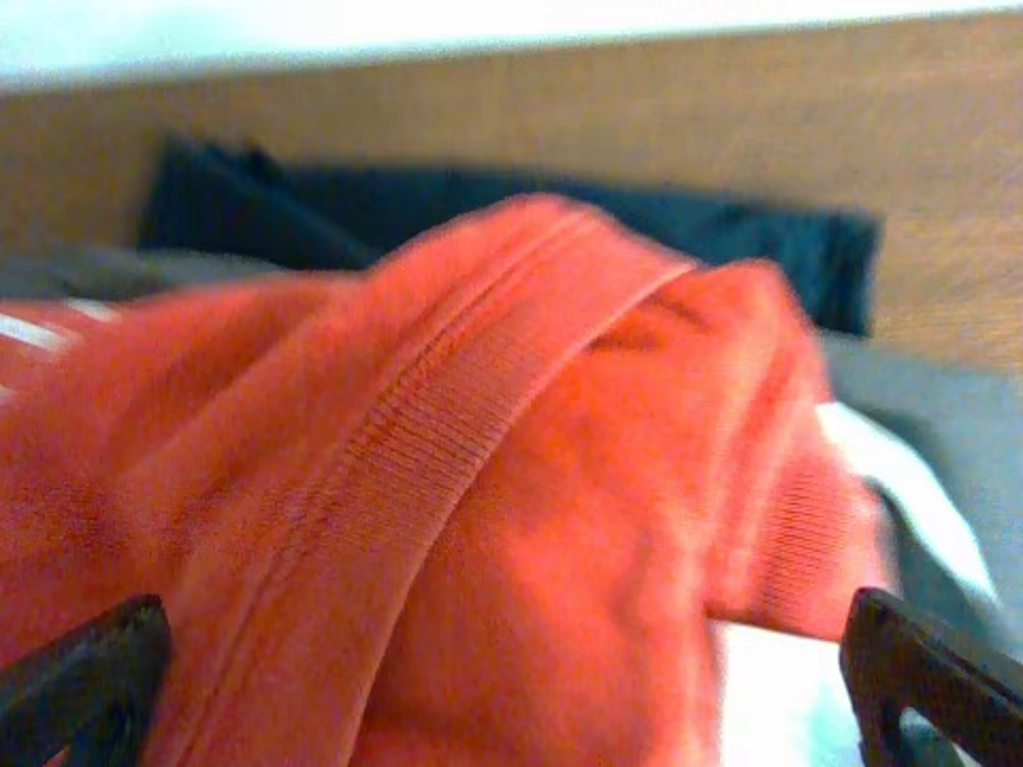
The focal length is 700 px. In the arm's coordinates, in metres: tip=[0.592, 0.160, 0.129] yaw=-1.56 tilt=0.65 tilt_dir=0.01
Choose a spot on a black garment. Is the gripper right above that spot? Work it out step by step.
Black garment: at (301, 216)
Where the gripper would land: (506, 627)
Gap right in the image ≈ -0.072 m
Gap up in the image ≈ 0.114 m
Image right, in the arm's axes = (cos(yaw), sin(yaw)) = (cos(-1.56), sin(-1.56)) = (0.011, -1.000)
Image up, in the arm's axes = (-sin(yaw), cos(yaw)) = (1.000, 0.011)
Move = gap right * image right + gap up * image up = -0.072 * (0.011, -1.000) + 0.114 * (1.000, 0.011) = (0.113, 0.073) m
New position = tip + move = (0.592, 0.160) + (0.113, 0.073) = (0.705, 0.233) m
Distance to move = sqrt(0.113^2 + 0.073^2) = 0.135 m
Lined up (within 0.02 m)? 0.135 >= 0.02, so no
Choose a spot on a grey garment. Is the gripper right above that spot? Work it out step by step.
Grey garment: at (953, 408)
Where the gripper would land: (506, 627)
Gap right in the image ≈ 0.124 m
Gap up in the image ≈ 0.047 m
Image right, in the arm's axes = (cos(yaw), sin(yaw)) = (cos(-1.56), sin(-1.56)) = (0.011, -1.000)
Image up, in the arm's axes = (-sin(yaw), cos(yaw)) = (1.000, 0.011)
Move = gap right * image right + gap up * image up = 0.124 * (0.011, -1.000) + 0.047 * (1.000, 0.011) = (0.048, -0.123) m
New position = tip + move = (0.592, 0.160) + (0.048, -0.123) = (0.640, 0.037) m
Distance to move = sqrt(0.048^2 + (-0.123)^2) = 0.132 m
Lined up (within 0.02 m)? 0.132 >= 0.02, so no
